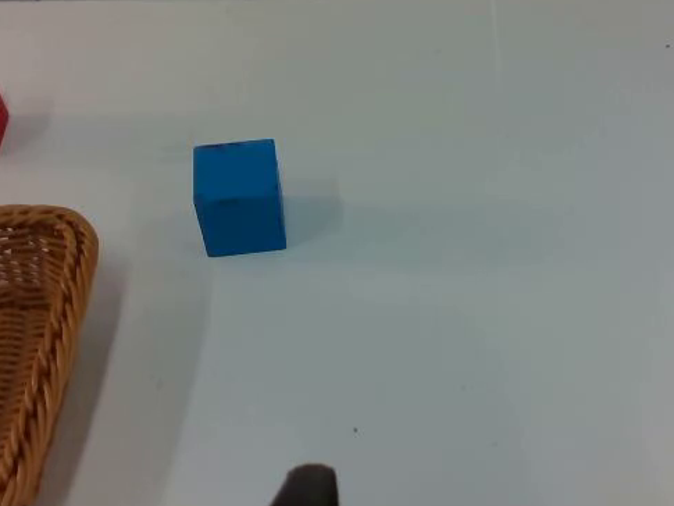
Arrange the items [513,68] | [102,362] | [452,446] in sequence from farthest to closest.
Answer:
[513,68] > [102,362] > [452,446]

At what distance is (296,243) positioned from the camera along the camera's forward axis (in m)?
0.535

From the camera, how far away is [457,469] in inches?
16.57

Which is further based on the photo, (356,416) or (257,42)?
(257,42)

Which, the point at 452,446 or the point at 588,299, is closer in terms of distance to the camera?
the point at 452,446

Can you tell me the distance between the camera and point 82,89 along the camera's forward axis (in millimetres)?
656

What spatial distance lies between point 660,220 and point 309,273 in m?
0.223

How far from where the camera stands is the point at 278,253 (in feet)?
1.739

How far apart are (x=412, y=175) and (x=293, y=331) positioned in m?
0.149

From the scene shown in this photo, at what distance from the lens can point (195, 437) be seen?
444 mm

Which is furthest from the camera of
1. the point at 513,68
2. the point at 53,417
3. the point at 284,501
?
the point at 513,68

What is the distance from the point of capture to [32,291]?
49.0cm

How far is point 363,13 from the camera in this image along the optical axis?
0.707 meters

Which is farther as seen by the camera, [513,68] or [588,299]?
[513,68]

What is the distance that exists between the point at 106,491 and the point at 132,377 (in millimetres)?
68

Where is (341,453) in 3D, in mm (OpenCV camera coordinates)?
(2, 103, 431)

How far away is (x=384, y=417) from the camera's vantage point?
444mm

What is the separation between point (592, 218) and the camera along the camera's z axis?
1.751ft

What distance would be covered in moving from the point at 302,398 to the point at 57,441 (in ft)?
0.421

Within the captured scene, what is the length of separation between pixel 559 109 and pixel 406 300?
0.686 feet

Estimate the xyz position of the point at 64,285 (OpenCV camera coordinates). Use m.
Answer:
(-0.137, 0.017, 0.435)

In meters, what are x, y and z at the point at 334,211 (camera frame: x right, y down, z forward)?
(-0.002, -0.027, 0.552)

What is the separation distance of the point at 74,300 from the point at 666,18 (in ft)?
1.670
